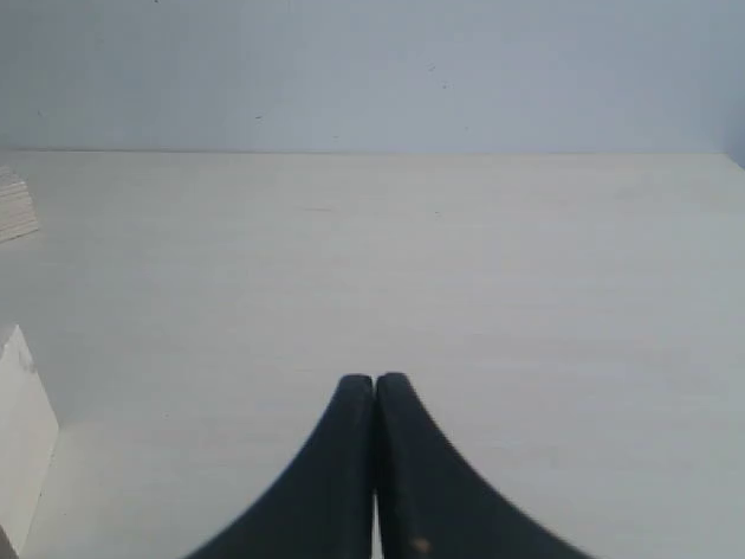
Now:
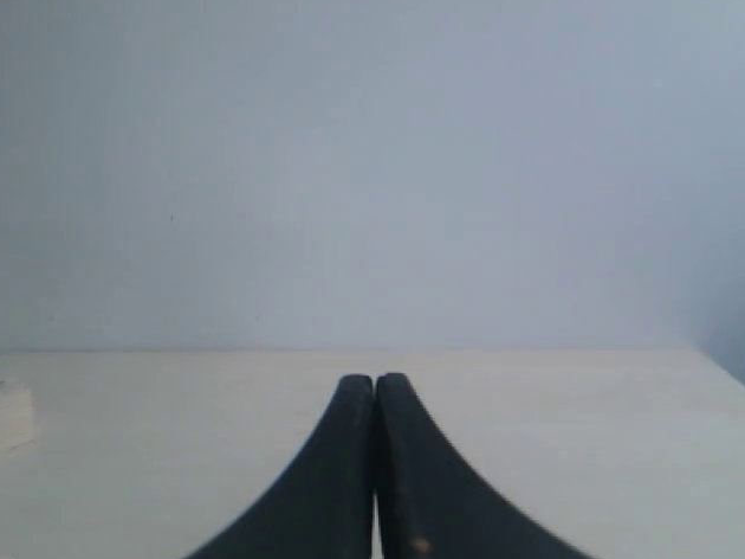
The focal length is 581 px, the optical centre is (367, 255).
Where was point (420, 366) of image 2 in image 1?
[429, 170]
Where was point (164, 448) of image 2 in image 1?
[170, 240]
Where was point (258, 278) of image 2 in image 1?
[257, 72]
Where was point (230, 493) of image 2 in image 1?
[237, 281]
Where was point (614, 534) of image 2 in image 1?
[616, 322]
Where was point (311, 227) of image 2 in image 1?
[314, 11]
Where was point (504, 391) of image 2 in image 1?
[515, 194]
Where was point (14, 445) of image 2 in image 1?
[18, 236]
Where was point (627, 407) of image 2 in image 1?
[641, 210]
